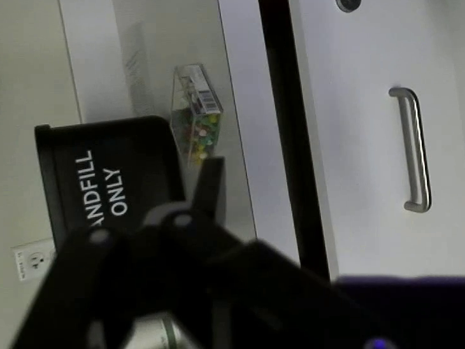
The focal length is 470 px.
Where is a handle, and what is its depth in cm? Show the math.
Pixel: (403, 93)
Edge pixels: (402, 87), (419, 212)
Span in the image = √((419 - 402)² + (212 - 87)²) = 126 px
True span ≈ 11.1 cm
Distance from the camera = focal length × true span / span in the image = 470 × 11.1 / 126 = 41.4 cm
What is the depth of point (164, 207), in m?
0.590
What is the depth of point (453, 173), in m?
0.444
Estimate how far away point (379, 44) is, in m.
0.421
